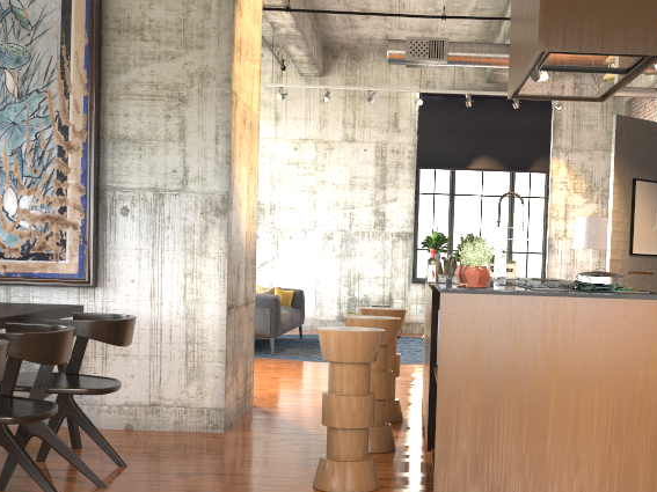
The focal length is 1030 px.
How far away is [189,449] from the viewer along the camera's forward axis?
24.0 feet

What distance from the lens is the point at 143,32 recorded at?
8.12m

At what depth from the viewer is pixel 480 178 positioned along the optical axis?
19.1 metres

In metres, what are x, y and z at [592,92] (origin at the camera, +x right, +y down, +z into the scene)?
(1.71, -1.00, 6.62)

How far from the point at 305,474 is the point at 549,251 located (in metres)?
13.1

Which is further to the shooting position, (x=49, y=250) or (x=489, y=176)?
(x=489, y=176)

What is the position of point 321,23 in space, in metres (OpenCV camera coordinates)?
(-0.09, -3.70, 17.57)

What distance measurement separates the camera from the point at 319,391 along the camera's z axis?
10.5 metres

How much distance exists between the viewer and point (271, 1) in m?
13.7

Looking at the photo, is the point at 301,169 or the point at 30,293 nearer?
the point at 30,293

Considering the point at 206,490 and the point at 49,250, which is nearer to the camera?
the point at 206,490

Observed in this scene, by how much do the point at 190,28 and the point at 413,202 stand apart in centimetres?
1134

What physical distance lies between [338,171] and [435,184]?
5.90 feet

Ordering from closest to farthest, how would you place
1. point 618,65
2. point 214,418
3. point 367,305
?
point 618,65 → point 214,418 → point 367,305

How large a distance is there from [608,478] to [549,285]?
131 cm

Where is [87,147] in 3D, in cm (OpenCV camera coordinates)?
(-181, -74, 808)

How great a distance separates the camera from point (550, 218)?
18.9 meters

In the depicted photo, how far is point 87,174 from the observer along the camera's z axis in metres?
8.08

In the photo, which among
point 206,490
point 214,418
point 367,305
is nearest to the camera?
point 206,490

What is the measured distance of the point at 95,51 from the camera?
26.3 ft

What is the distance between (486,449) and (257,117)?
4.93 meters

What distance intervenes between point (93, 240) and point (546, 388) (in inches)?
160

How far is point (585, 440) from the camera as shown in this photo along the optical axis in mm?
5239
